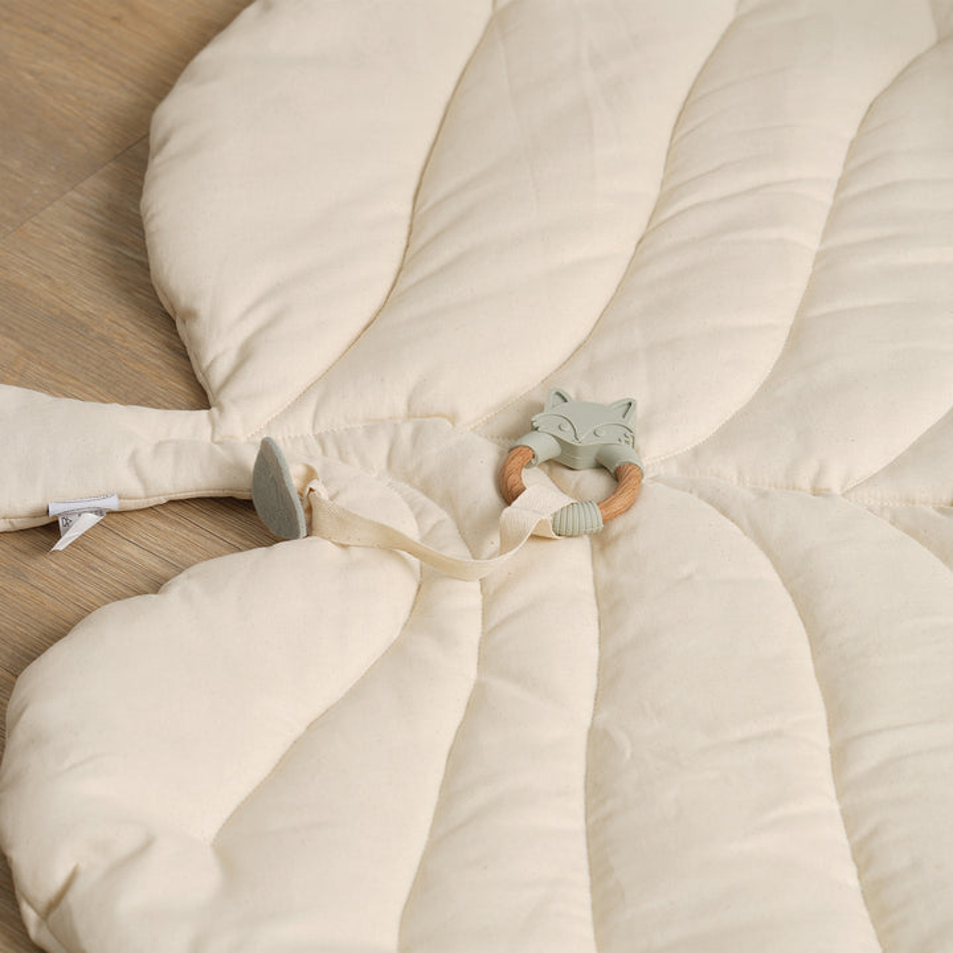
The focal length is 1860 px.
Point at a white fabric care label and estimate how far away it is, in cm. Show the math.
Pixel: (80, 515)
Edges: (53, 547), (118, 497)
Apparent span = sqrt((118 - 53)**2 + (547 - 497)**2) = 82 px
True span ~ 4.3 cm
Distance = focal length * true span / apparent span = 1860 * 4.3 / 82 = 97.5 cm
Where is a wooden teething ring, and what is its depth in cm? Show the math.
Pixel: (605, 506)
Edges: (500, 471), (637, 493)
Apparent span = sqrt((637 - 500)**2 + (493 - 471)**2) = 139 px
True span ~ 6.9 cm
Distance = focal length * true span / apparent span = 1860 * 6.9 / 139 = 92.3 cm
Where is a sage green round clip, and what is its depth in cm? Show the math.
Pixel: (277, 493)
Edges: (262, 441), (290, 538)
Apparent span = sqrt((290 - 262)**2 + (538 - 441)**2) = 101 px
True span ~ 5.0 cm
Distance = focal length * true span / apparent span = 1860 * 5.0 / 101 = 92.1 cm
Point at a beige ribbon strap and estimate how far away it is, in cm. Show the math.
Pixel: (453, 565)
Edges: (313, 531), (556, 536)
Apparent span = sqrt((556 - 313)**2 + (536 - 531)**2) = 243 px
True span ~ 11.9 cm
Distance = focal length * true span / apparent span = 1860 * 11.9 / 243 = 91.1 cm
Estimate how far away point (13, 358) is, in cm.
107.1
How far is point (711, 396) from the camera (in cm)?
98.2
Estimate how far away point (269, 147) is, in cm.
109.9
